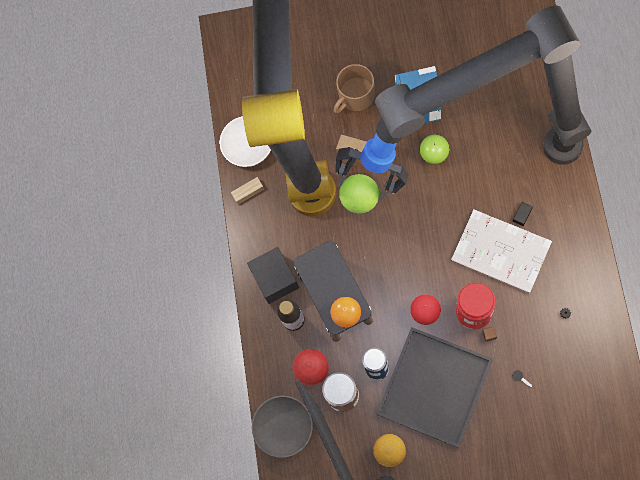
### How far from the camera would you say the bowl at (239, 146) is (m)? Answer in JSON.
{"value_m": 2.69}

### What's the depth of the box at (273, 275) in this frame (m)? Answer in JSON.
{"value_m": 2.53}

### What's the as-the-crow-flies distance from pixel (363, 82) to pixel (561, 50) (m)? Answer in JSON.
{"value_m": 0.83}

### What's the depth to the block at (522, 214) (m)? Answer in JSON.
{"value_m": 2.56}

